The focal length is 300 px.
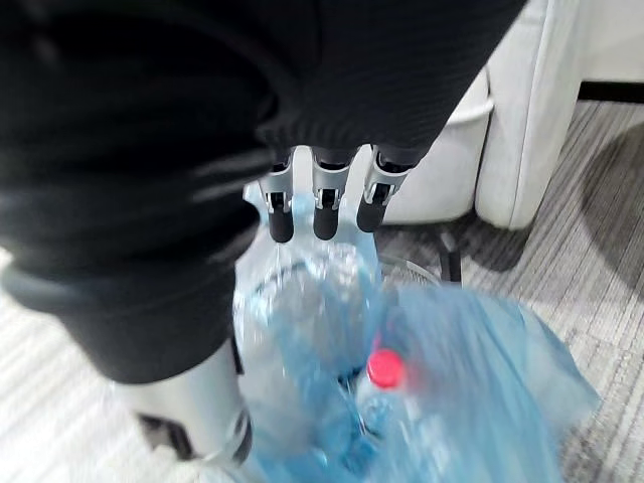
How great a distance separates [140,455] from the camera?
45.1 centimetres

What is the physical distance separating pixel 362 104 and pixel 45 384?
2.628 feet

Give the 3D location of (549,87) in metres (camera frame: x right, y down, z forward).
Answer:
(0.243, -0.172, 0.306)

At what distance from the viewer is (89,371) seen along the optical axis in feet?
1.889

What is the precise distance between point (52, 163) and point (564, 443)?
1.552 feet

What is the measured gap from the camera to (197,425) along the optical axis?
0.078 m

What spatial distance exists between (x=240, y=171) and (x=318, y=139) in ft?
0.090

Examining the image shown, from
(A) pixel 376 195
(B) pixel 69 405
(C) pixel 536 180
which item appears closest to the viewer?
(A) pixel 376 195

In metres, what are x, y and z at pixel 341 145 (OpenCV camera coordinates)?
(0.007, -0.029, 0.079)

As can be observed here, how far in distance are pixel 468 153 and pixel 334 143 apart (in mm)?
303

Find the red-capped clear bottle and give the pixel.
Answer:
[381,370]

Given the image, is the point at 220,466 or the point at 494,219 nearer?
the point at 220,466

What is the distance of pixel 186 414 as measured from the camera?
0.074 m

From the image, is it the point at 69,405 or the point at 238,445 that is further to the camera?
the point at 69,405

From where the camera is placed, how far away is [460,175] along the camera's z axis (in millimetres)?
353

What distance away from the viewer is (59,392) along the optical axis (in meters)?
0.563

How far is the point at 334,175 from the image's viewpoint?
0.472ft

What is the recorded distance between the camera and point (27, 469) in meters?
0.485
